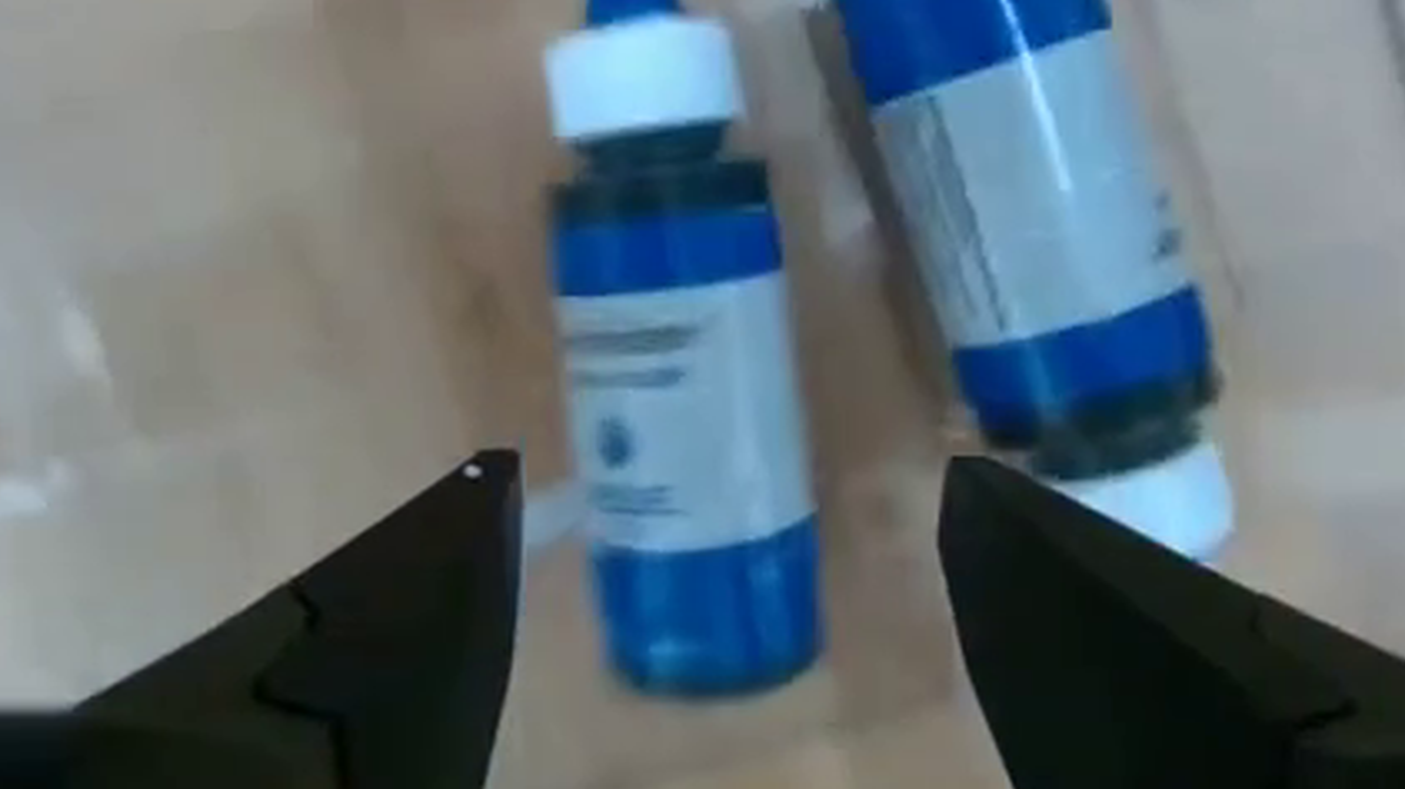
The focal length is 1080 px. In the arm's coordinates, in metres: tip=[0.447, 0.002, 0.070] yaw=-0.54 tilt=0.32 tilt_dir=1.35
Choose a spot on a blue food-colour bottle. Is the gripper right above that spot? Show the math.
Blue food-colour bottle: at (667, 228)
Where the gripper would land: (743, 423)
Error right in the picture ≈ -0.011 m
Error up in the picture ≈ 0.028 m
Picture right, in the arm's axes = (cos(yaw), sin(yaw)) = (cos(-0.54), sin(-0.54)) = (0.858, -0.514)
Picture up, in the arm's axes = (-sin(yaw), cos(yaw)) = (0.514, 0.858)
Move = error right · picture right + error up · picture up = -0.011 · (0.858, -0.514) + 0.028 · (0.514, 0.858) = (0.005, 0.030) m
Goal = tip + move = (0.447, 0.002) + (0.005, 0.030) = (0.452, 0.032) m
Length of the move = √(0.005² + 0.030²) = 0.030 m
Lined up (within 0.02 m)? 0.030 ≥ 0.02, so no
